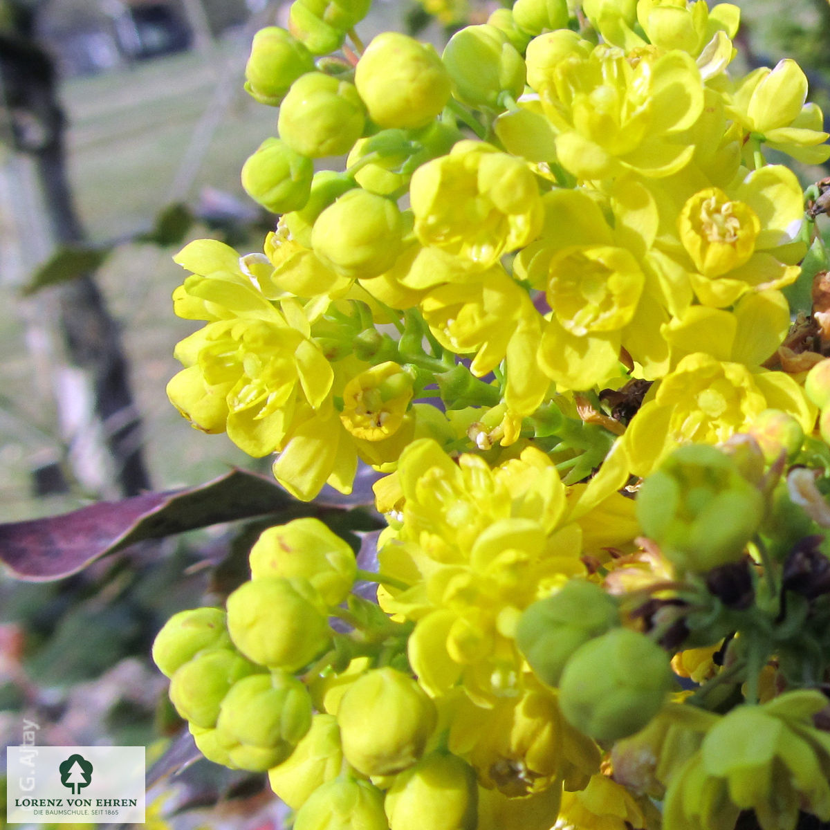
[INFO] approx. length of the open yellow blossom located at (597, 286): 1.0 cm
[INFO] the open yellow blossom located at (597, 286) distance from the green flower bud located at (700, 509): 1.7 cm
